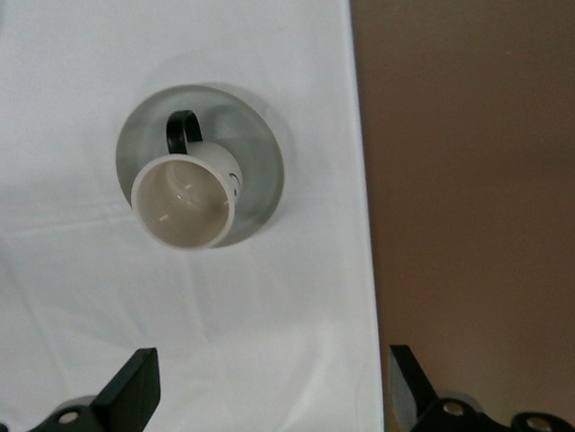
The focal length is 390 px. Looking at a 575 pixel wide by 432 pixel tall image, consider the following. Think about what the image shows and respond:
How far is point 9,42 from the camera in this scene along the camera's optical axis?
1.317 ft

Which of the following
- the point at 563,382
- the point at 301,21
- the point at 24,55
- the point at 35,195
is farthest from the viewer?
the point at 563,382

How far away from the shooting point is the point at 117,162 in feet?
1.43

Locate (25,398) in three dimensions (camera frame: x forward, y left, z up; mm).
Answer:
(597, 393, -273)

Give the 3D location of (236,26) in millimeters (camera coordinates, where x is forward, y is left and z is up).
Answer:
(383, 50, 187)

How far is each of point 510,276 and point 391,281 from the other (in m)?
0.15

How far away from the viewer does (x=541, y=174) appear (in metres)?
0.42

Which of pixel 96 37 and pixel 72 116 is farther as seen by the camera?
pixel 72 116

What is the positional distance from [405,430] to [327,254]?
35.1 cm

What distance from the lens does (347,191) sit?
441 mm

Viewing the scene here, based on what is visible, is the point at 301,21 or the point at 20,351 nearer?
the point at 301,21

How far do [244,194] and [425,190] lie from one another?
0.20 metres

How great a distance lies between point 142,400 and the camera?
13.5cm

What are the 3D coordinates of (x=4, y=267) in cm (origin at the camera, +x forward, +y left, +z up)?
(50.8, 36.2, -6.6)

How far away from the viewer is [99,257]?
1.625ft

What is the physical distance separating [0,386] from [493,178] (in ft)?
2.41

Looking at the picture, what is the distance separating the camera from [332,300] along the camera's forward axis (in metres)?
0.50

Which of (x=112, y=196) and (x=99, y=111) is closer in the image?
(x=99, y=111)

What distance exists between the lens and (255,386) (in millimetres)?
563

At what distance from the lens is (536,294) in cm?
48.0

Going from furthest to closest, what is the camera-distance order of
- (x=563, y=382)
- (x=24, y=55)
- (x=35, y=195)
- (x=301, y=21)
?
(x=563, y=382) → (x=35, y=195) → (x=24, y=55) → (x=301, y=21)

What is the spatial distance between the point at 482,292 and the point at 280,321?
0.26 m

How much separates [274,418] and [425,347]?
249 millimetres
